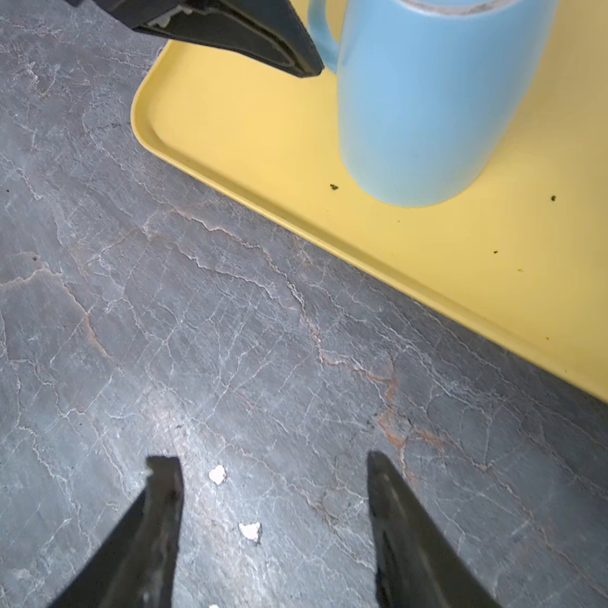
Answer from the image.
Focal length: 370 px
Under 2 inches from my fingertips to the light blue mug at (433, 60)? No.
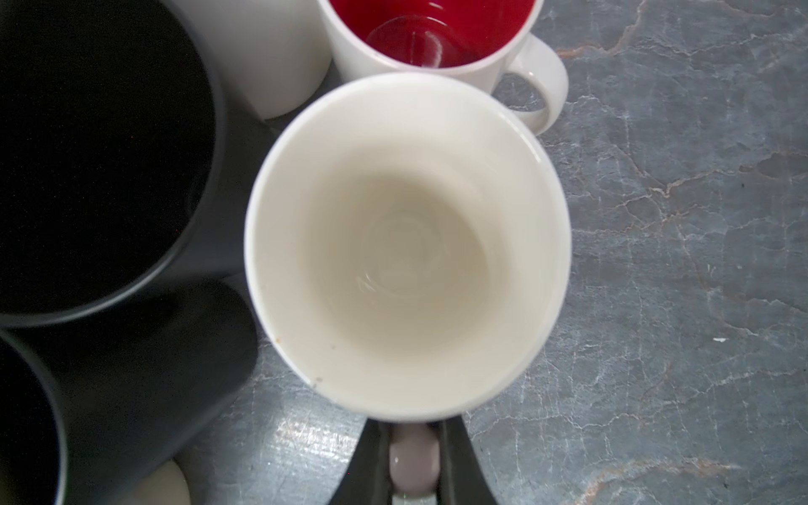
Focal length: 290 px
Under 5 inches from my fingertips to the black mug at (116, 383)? Yes.
